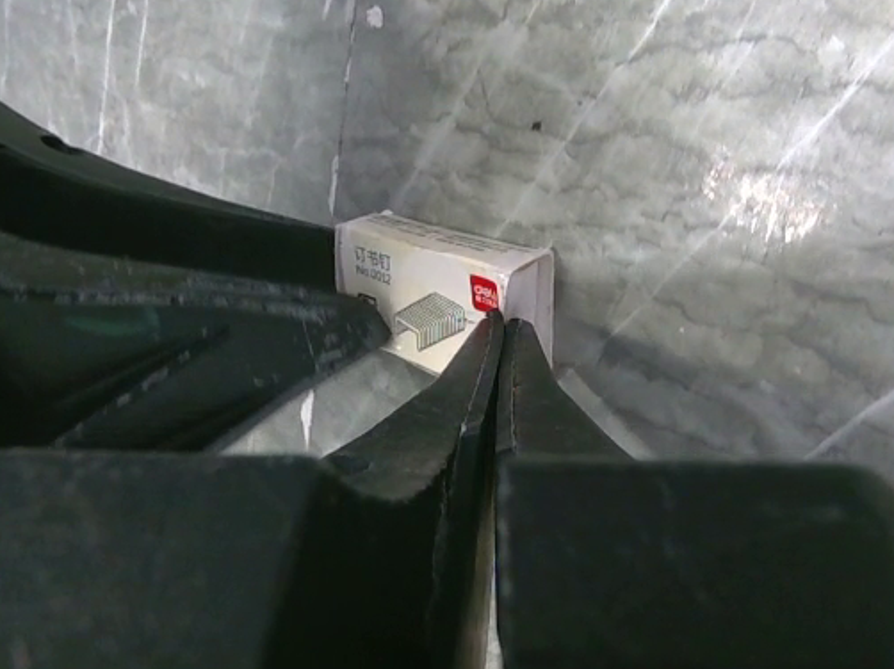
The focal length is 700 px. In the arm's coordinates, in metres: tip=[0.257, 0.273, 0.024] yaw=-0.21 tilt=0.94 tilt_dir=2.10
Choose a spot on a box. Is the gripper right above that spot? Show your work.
Box: pixel (433, 280)
Where the gripper would land: (543, 324)
Gap right in the picture ~ -0.017 m
Gap up in the picture ~ 0.011 m
Picture right, in the arm's axes = (cos(yaw), sin(yaw)) = (cos(-0.21), sin(-0.21)) = (0.978, -0.208)
Picture up, in the arm's axes = (-sin(yaw), cos(yaw)) = (0.208, 0.978)
Move = gap right * picture right + gap up * picture up = -0.017 * (0.978, -0.208) + 0.011 * (0.208, 0.978) = (-0.014, 0.014) m
Goal = tip + move = (0.257, 0.273) + (-0.014, 0.014) = (0.243, 0.287) m
Length of the move = sqrt((-0.014)**2 + 0.014**2) = 0.01980 m
Lined up (within 0.02 m)? 0.01980 < 0.02, so yes
